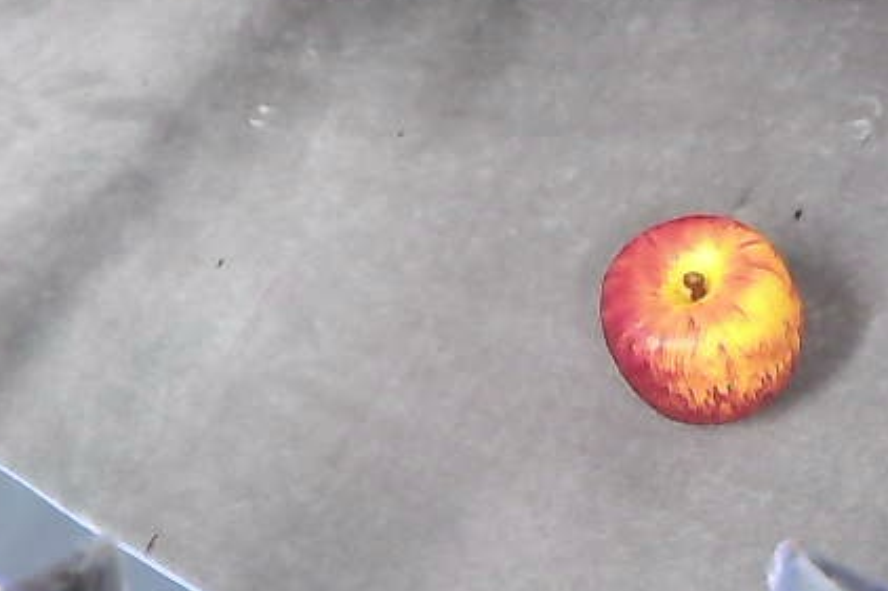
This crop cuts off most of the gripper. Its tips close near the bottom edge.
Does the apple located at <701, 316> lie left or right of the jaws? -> Hmm, right.
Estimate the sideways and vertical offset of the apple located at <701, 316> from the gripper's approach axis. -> Move the gripper 85 millimetres to the right and 22 millimetres down.
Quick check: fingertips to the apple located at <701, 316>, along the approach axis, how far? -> Roughly 194 millimetres.
